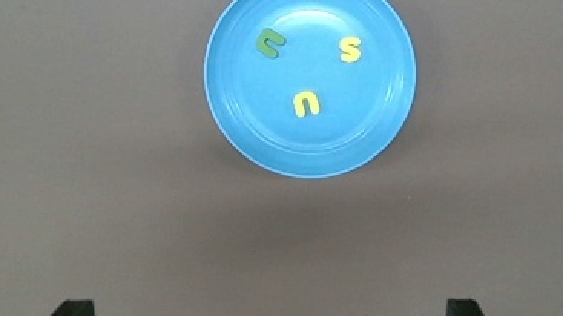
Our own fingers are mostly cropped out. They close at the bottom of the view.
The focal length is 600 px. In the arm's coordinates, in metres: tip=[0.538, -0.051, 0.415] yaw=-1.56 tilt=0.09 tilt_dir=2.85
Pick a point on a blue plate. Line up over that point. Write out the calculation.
Blue plate: at (310, 54)
Spot straight below the gripper: (310, 78)
Gap right in the picture ~ 0.000 m
Gap up in the picture ~ 0.023 m
Picture right, in the arm's axes = (cos(yaw), sin(yaw)) = (cos(-1.56), sin(-1.56)) = (0.011, -1.000)
Picture up, in the arm's axes = (-sin(yaw), cos(yaw)) = (1.000, 0.011)
Move = gap right * picture right + gap up * picture up = 0.000 * (0.011, -1.000) + 0.023 * (1.000, 0.011) = (0.023, 0.000) m
Goal = tip + move = (0.538, -0.051) + (0.023, 0.000) = (0.561, -0.051) m
Length of the move = sqrt(0.023**2 + 0.000**2) = 0.023 m
Already lined up (within 0.02 m)? 0.023 >= 0.02, so no
